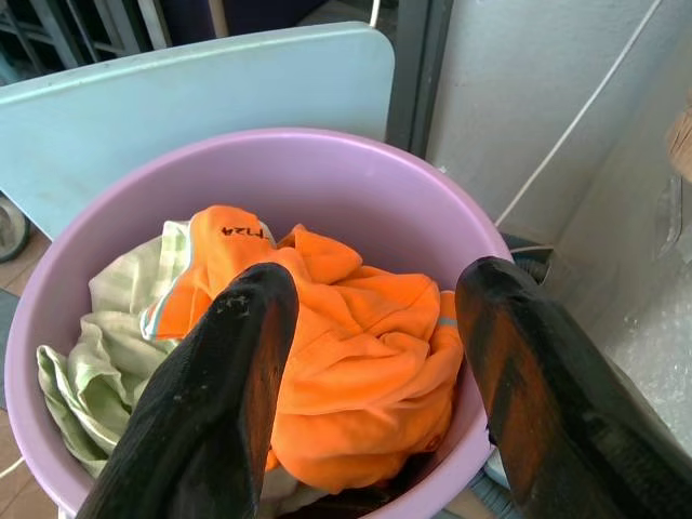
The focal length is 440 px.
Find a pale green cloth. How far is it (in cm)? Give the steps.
Position in the image: (91, 336)
Edge pixels: (58, 427), (181, 223)
Size in the image = sqrt((181 - 58)^2 + (427 - 223)^2) = 238 px
Real size: about 15.8 cm
Depth = focal length * real size / size in the image = 440 * 15.8 / 238 = 29.2 cm
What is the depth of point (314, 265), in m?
0.283
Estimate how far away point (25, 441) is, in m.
0.223
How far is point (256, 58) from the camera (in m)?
0.377
